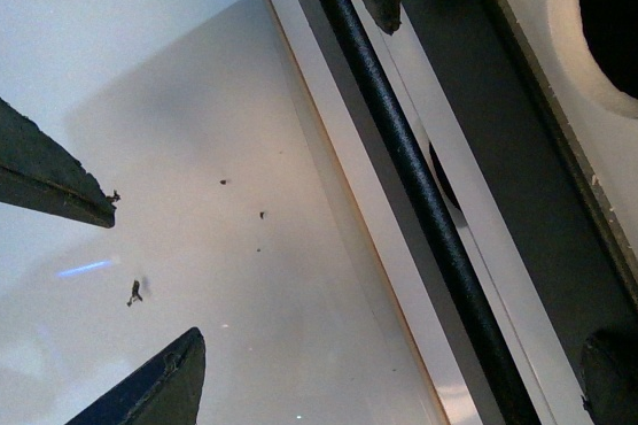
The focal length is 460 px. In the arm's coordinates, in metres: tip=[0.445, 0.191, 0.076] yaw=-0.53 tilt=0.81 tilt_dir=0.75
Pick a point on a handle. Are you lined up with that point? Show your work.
Handle: at (429, 233)
Spot straight below the gripper: (281, 352)
Error right in the picture ≈ 0.003 m
Error up in the picture ≈ 0.021 m
Picture right, in the arm's axes = (cos(yaw), sin(yaw)) = (cos(-0.53), sin(-0.53)) = (0.863, -0.506)
Picture up, in the arm's axes = (-sin(yaw), cos(yaw)) = (0.506, 0.863)
Move = error right × picture right + error up × picture up = 0.003 × (0.863, -0.506) + 0.021 × (0.506, 0.863) = (0.013, 0.017) m
New position = tip + move = (0.445, 0.191) + (0.013, 0.017) = (0.458, 0.208) m
Length of the move = √(0.013² + 0.017²) = 0.021 m
Lined up (within 0.02 m)? 0.021 ≥ 0.02, so no
